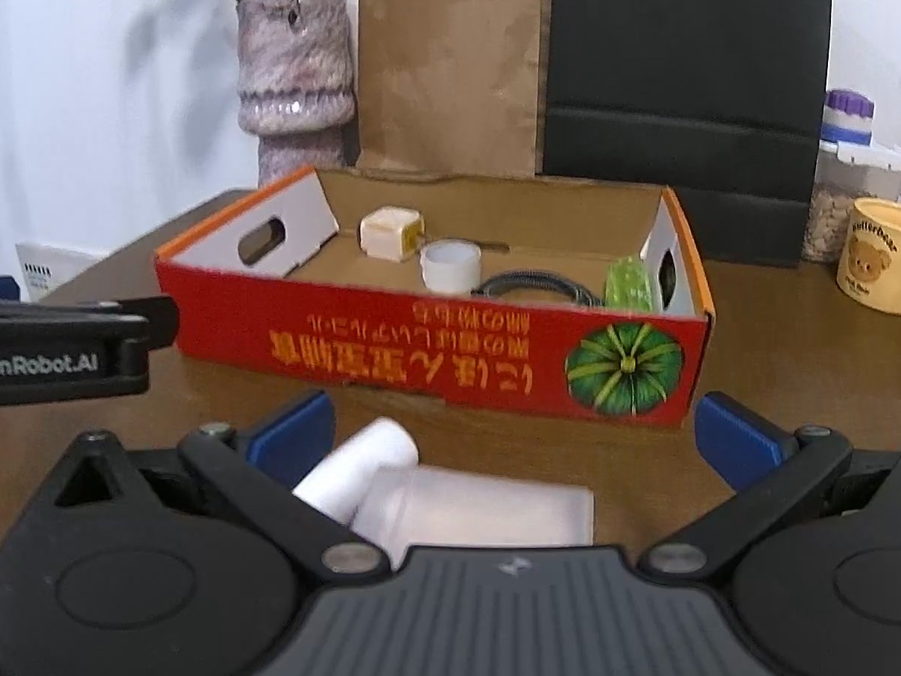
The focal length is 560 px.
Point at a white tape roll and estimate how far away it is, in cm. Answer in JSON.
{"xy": [451, 265], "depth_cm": 40.4}
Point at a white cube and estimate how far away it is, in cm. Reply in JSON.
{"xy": [390, 234], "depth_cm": 45.6}
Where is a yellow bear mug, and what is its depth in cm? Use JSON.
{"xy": [896, 264], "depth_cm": 38.7}
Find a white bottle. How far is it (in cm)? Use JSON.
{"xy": [442, 495], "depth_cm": 18.7}
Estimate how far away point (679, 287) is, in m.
0.323
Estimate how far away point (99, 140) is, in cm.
72.1
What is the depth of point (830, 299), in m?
0.426
